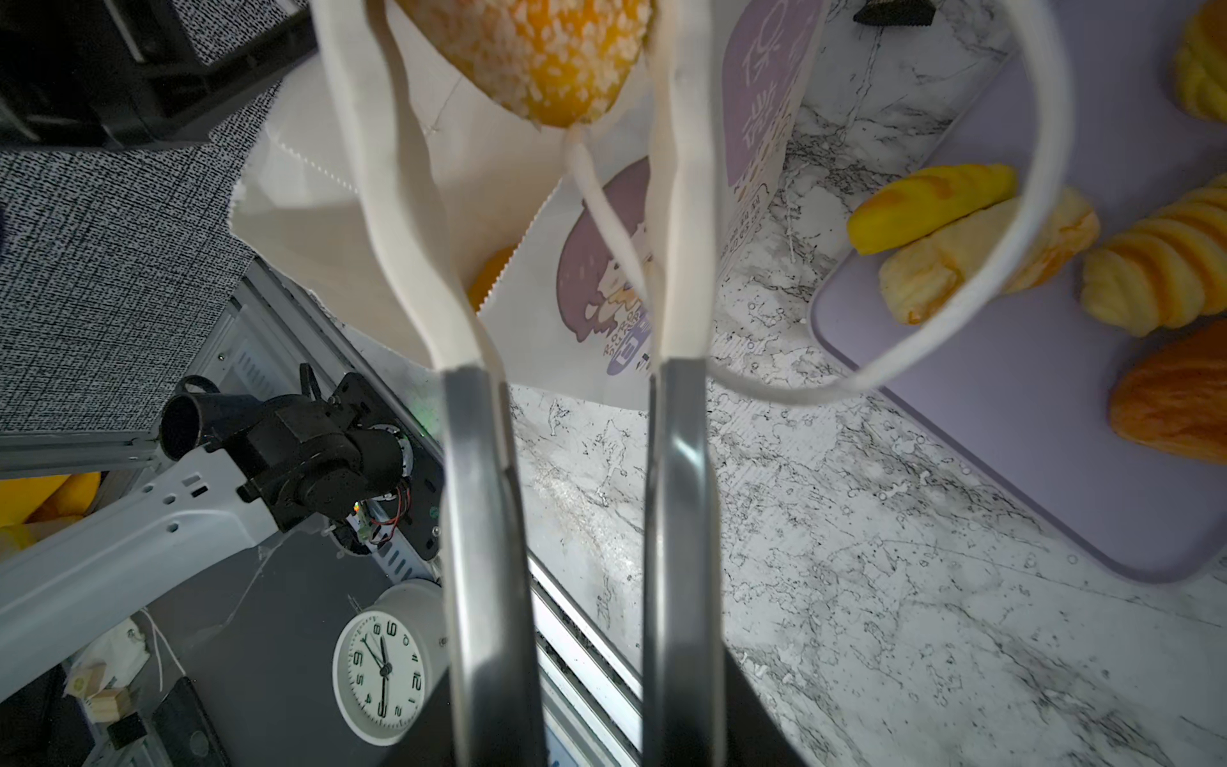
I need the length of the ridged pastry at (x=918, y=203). ~11.3 cm
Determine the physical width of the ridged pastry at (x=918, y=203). ~3.6 cm
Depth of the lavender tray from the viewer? ~29.9 cm
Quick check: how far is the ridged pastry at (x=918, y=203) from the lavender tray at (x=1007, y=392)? ~14.7 cm
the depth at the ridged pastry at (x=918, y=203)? ~26.3 cm
